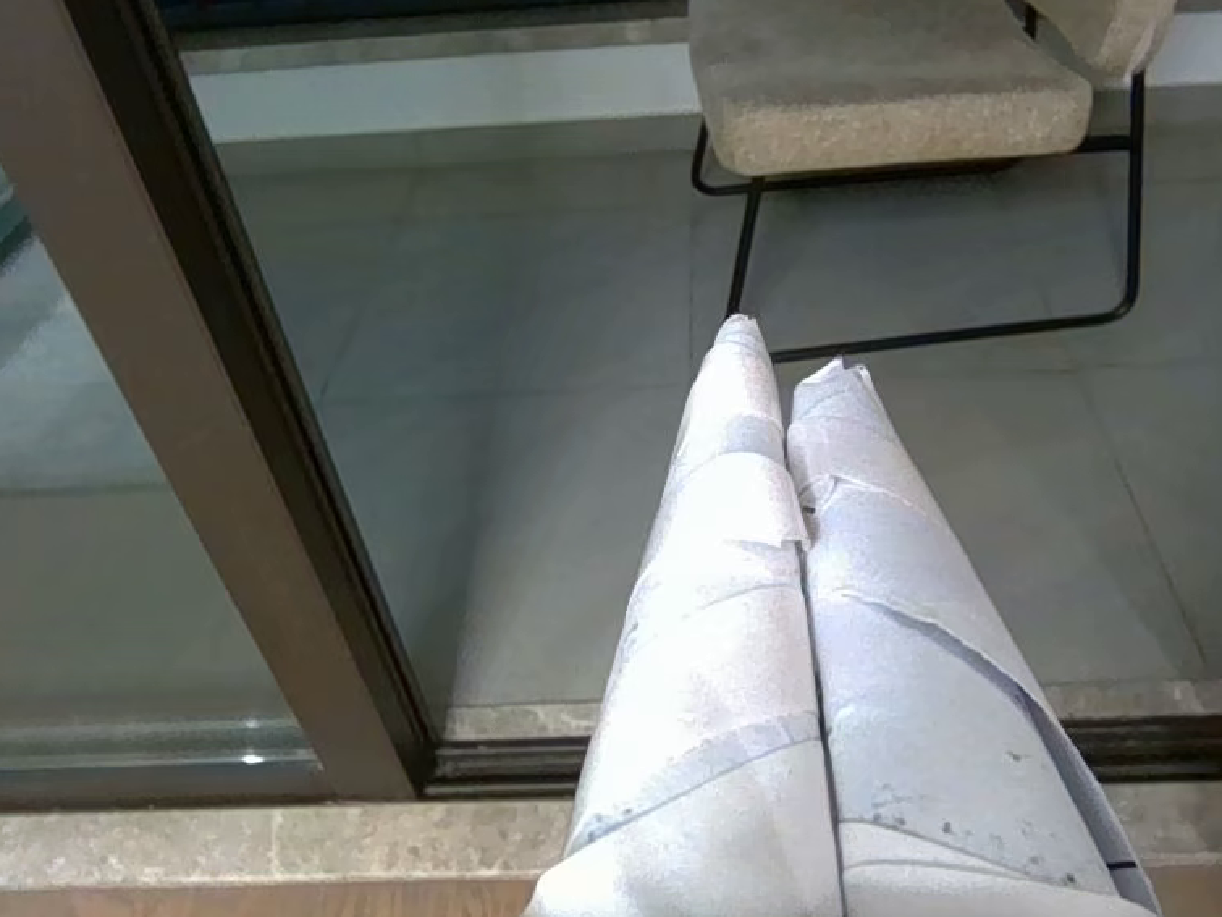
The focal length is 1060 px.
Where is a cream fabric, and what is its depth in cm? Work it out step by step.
Location: (865, 70)
Edges: (696, 80), (1048, 54)
Size in pixels = sqrt((1048 - 696)^2 + (80 - 54)^2) = 353 px
Physical size: about 52.3 cm
Depth = focal length * physical size / size in pixels = 1060 * 52.3 / 353 = 157.0 cm
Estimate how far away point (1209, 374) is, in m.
1.604
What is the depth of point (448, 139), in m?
2.258
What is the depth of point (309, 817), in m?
1.094
